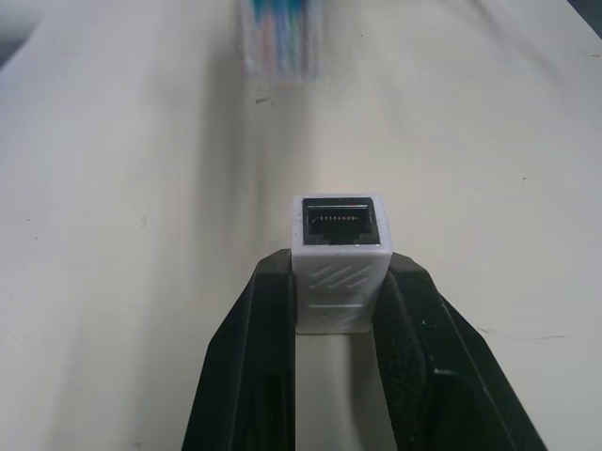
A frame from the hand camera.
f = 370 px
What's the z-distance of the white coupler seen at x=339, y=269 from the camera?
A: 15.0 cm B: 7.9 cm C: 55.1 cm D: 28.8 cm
B

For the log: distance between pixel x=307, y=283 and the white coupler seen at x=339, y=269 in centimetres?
0.8 cm

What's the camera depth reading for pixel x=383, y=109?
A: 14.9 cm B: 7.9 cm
A

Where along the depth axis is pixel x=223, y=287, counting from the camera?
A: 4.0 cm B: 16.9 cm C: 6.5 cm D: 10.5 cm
D

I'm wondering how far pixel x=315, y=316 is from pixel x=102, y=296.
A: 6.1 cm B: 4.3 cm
A

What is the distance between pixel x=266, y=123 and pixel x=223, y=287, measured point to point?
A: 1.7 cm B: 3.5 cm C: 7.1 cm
C

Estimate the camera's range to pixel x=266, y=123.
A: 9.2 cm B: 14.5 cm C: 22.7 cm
B

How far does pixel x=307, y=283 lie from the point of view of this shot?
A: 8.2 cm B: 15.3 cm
A

